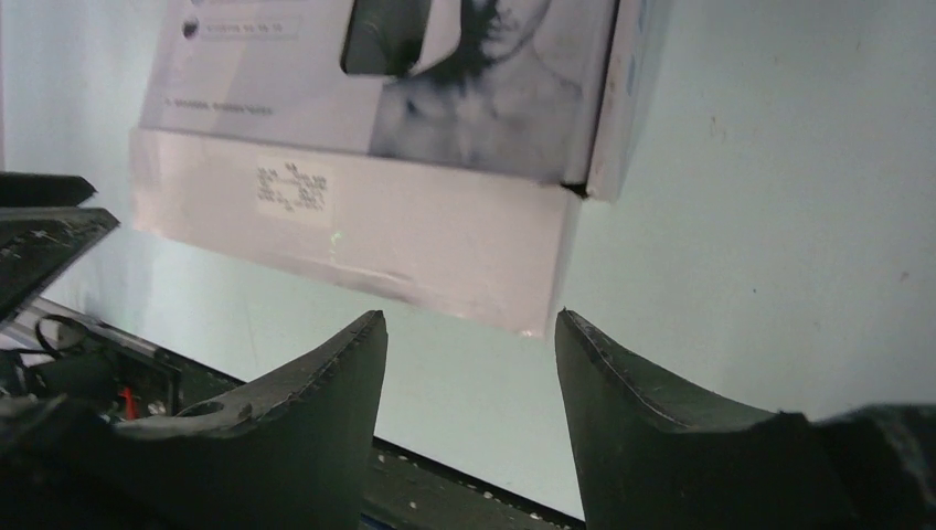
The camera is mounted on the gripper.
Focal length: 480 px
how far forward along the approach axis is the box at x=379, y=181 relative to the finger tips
7.3 cm.
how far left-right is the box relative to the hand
Left by 3.9 cm.
